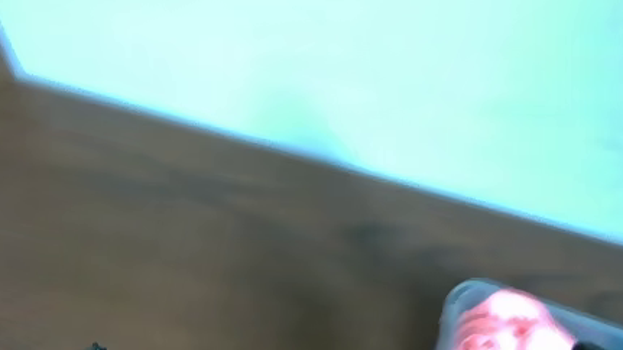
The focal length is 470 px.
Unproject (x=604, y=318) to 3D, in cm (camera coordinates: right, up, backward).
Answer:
(33.9, -16.6, -51.6)

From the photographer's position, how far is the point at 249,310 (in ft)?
1.588

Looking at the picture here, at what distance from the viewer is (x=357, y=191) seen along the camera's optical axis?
23.86 inches

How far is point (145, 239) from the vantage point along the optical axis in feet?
1.732

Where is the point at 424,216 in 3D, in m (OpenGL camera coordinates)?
(0.143, -0.053, -0.590)

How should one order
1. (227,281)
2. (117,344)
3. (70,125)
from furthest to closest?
(70,125), (227,281), (117,344)

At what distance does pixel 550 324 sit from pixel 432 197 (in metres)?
0.274

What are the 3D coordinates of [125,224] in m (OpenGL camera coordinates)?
(-0.212, -0.057, -0.539)

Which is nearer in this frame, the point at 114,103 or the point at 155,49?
the point at 155,49

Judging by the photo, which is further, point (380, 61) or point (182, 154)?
point (182, 154)

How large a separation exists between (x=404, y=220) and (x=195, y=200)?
257mm

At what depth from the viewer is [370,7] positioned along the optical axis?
0.466m

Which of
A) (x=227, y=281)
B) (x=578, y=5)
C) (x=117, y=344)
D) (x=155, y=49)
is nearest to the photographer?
(x=578, y=5)

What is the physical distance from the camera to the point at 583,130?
490mm

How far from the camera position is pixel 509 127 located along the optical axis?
1.680 feet

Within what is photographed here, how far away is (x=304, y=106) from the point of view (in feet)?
1.890

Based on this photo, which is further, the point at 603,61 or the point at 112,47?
the point at 112,47

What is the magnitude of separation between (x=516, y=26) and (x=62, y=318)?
20.36 inches

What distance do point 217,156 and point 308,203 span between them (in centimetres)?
13.7

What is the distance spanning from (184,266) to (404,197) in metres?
0.284

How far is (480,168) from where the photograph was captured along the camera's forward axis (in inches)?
22.20

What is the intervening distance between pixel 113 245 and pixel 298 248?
0.669 ft

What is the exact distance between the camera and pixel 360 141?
1.932 feet
